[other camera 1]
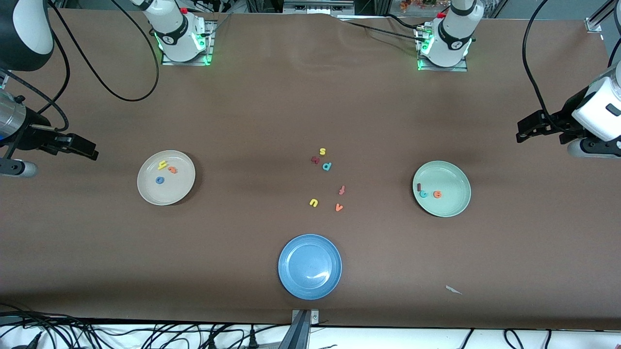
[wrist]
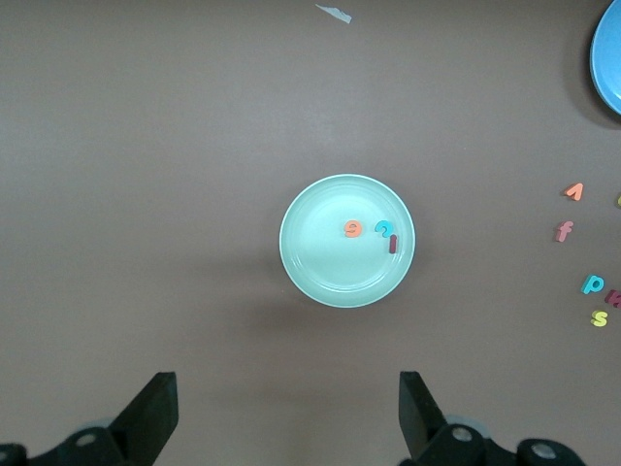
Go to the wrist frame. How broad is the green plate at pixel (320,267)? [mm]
~197 mm.
